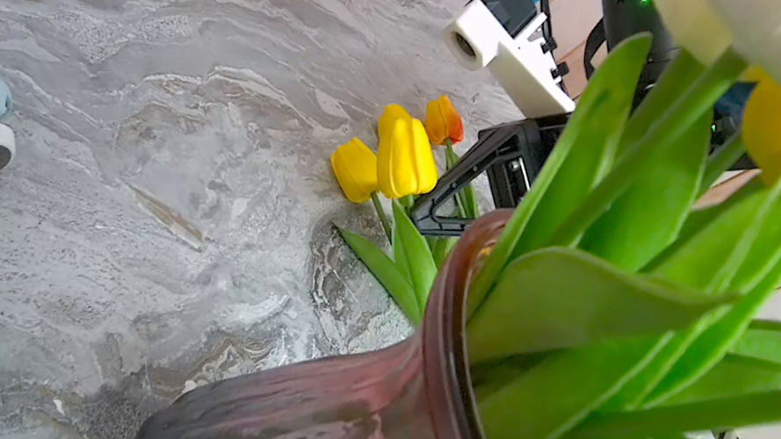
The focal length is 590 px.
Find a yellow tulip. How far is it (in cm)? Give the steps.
Position in the image: (403, 143)
Opposite edges: (406, 111), (406, 195)
Size in the image = 195 - 111 = 84 px
Real size ≈ 6.2 cm
Distance from the camera = focal length * real size / size in the image = 590 * 6.2 / 84 = 43.5 cm
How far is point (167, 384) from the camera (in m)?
0.30
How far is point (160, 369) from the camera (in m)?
0.30
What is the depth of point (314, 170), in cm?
43.3
